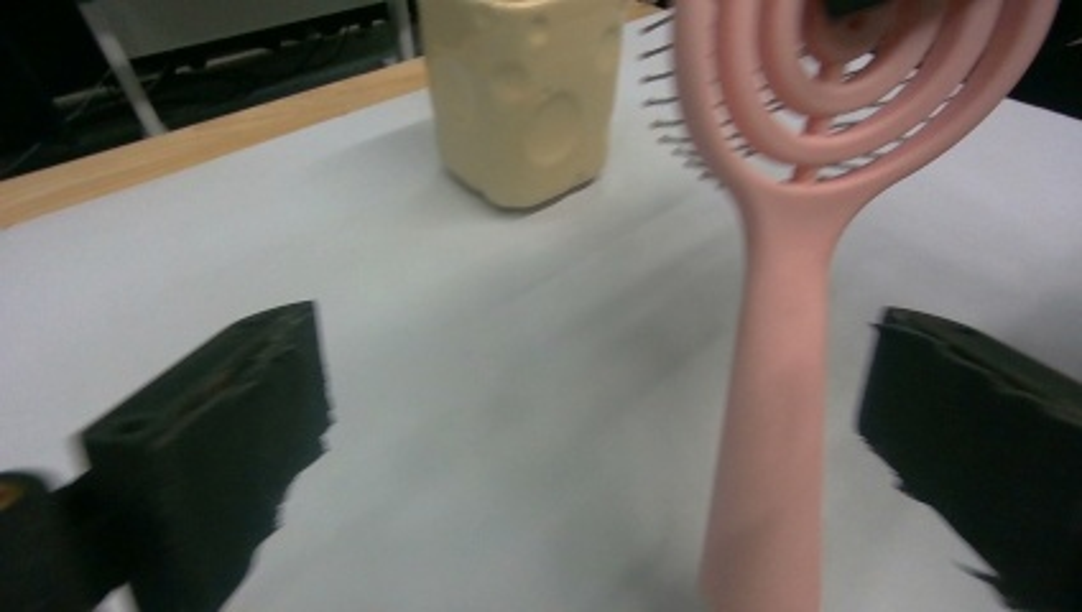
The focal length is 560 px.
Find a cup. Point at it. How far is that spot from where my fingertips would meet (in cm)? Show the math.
Where the fingertips would meet: at (588, 343), depth ≈ 11.4 cm
Cup: at (524, 98), depth ≈ 25.9 cm
Forward = object depth − fingertip depth = 25.9 − 11.4 = 14.5 cm
Right of the fingertips ≈ -1.7 cm
Down from the fingertips ≈ -10.5 cm
Straight-line distance = √(forward² + right² + down²) = √(14.5² + (-1.7)² + (-10.5)²) = 18.0 cm
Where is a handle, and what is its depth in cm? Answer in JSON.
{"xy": [771, 422], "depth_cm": 12.1}
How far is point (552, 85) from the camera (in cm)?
26.2
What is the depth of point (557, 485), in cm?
20.1
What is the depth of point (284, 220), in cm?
30.7
